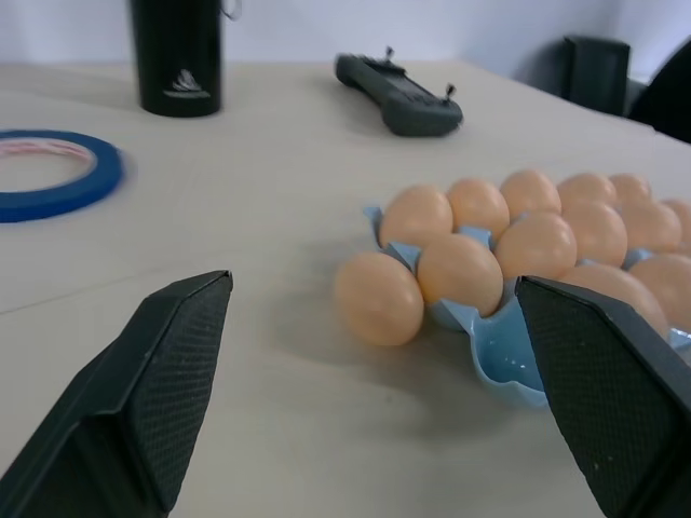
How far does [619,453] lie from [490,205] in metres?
0.190

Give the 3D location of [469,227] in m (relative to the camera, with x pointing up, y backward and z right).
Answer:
(0.018, -0.236, 0.070)

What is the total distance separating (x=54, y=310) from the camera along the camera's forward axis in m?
0.191

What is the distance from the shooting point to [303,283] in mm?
233

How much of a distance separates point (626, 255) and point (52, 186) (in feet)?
1.129

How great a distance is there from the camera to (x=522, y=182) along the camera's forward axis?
0.893 feet

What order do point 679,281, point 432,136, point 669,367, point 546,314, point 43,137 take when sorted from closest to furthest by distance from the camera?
point 669,367
point 546,314
point 679,281
point 43,137
point 432,136

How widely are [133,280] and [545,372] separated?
19.6 centimetres

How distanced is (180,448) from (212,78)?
1.347 feet

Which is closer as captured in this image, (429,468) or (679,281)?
(429,468)

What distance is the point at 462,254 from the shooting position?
193 millimetres

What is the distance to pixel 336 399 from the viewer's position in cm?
17.5

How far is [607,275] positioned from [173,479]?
194mm

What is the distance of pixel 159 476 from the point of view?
0.065m

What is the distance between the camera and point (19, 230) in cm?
23.4

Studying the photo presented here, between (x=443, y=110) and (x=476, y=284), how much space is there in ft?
1.040

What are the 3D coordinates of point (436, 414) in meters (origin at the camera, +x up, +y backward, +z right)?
(-0.065, -0.176, 0.039)

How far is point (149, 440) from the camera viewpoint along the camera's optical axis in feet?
0.205

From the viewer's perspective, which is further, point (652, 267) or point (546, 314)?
point (652, 267)

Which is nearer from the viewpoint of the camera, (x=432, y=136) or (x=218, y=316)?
(x=218, y=316)

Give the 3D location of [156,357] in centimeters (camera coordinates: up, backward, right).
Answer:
(-1.5, -6.5, -2.9)

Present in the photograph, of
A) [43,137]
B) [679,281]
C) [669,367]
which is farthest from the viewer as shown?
[43,137]

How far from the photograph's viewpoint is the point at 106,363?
63 millimetres
